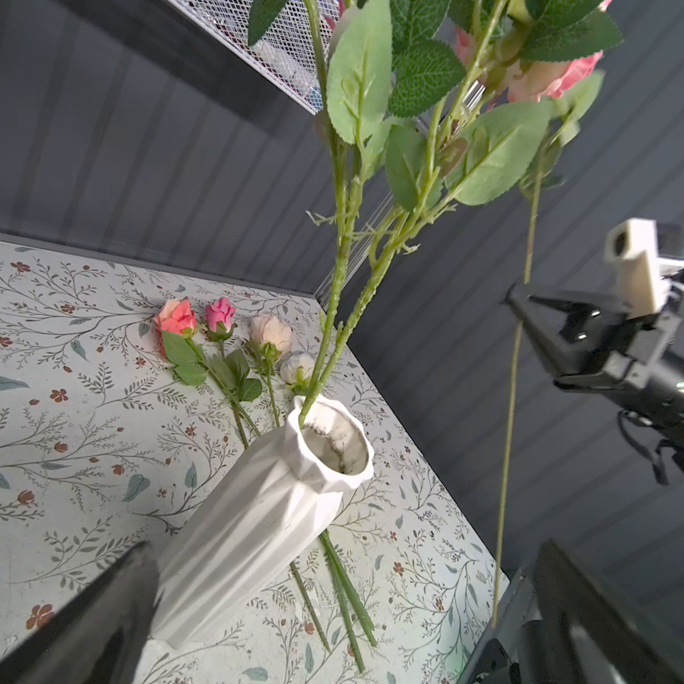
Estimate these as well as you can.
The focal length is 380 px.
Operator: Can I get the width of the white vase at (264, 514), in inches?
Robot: 2.9 in
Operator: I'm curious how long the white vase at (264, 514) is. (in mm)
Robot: 247 mm
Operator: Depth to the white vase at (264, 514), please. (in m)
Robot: 0.250 m
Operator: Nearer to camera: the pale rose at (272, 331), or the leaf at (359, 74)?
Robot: the leaf
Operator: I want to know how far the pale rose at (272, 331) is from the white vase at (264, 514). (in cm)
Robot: 44.8 cm
